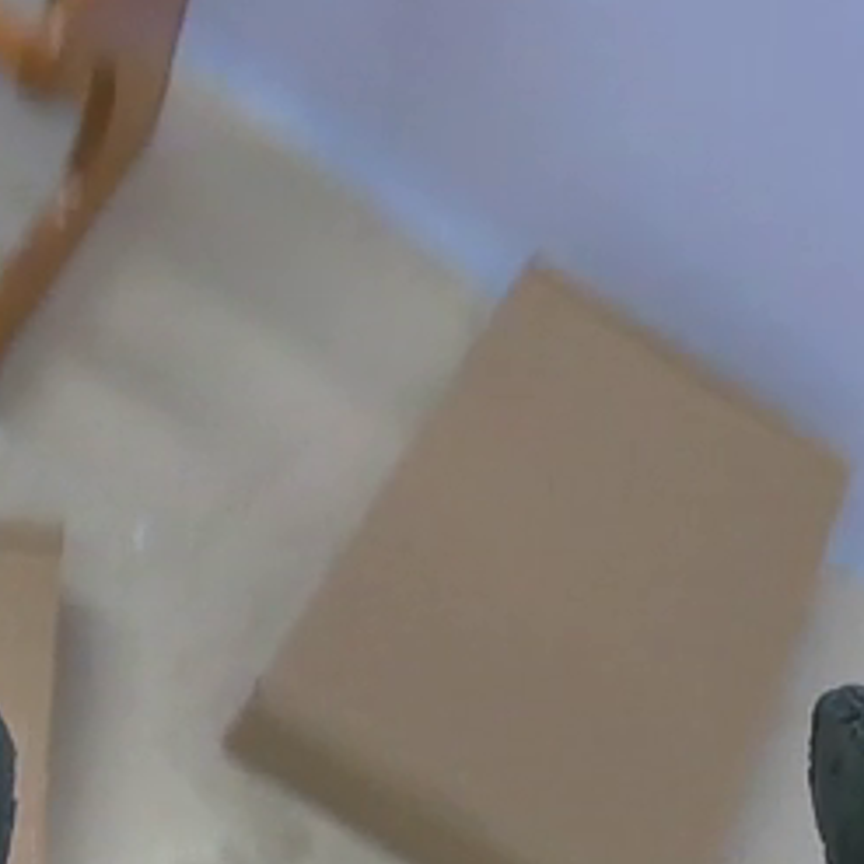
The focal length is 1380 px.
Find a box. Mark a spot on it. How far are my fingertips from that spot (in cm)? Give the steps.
Where the fingertips would meet: at (407, 713), depth ≈ 15.0 cm
Box: at (529, 673), depth ≈ 53.8 cm
Ahead = object depth - fingertip depth = 53.8 - 15.0 = 38.8 cm
Right of the fingertips ≈ 4.5 cm
Down from the fingertips ≈ 2.5 cm
Distance = sqrt(ahead^2 + right^2 + down^2) = sqrt(38.8^2 + 4.5^2 + 2.5^2) = 39.1 cm
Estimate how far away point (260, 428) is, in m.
0.620
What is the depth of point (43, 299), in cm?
60.5
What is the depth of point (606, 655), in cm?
55.4
